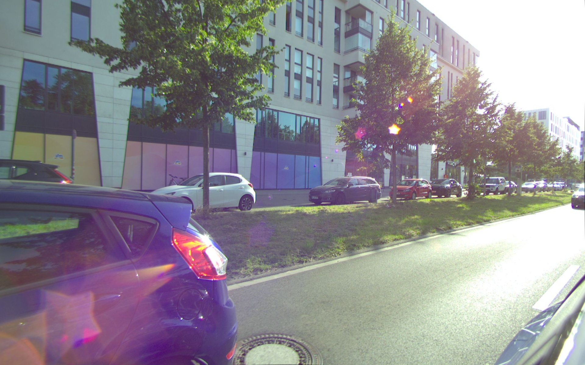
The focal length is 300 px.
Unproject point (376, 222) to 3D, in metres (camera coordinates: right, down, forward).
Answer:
(2.80, 1.33, 9.64)

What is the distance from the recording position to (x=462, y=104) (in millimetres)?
21873

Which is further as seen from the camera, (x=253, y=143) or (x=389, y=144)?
(x=253, y=143)

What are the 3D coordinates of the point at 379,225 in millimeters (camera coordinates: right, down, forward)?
(2762, 1364, 9189)

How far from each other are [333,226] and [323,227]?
32 centimetres

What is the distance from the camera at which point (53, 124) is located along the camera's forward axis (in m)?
16.9

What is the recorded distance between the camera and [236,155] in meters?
24.3

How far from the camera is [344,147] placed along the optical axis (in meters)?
15.5

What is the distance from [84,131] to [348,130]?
15.3 meters

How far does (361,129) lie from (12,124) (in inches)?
707

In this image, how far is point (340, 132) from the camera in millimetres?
15727

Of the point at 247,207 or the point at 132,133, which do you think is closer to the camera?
the point at 247,207

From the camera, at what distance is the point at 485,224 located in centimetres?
1069

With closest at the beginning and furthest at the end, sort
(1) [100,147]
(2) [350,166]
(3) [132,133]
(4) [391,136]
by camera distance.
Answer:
(4) [391,136] < (1) [100,147] < (3) [132,133] < (2) [350,166]

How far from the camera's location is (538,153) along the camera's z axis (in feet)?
109

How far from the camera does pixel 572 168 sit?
45.6 metres

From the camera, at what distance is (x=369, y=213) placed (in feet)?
37.4

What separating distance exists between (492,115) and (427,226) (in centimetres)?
1553

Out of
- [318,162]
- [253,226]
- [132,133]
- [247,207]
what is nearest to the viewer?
[253,226]

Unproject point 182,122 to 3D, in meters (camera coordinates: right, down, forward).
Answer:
(-2.60, -1.34, 7.45)

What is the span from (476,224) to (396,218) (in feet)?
8.59

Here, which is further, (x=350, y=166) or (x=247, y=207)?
(x=350, y=166)

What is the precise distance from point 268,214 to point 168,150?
45.0 ft
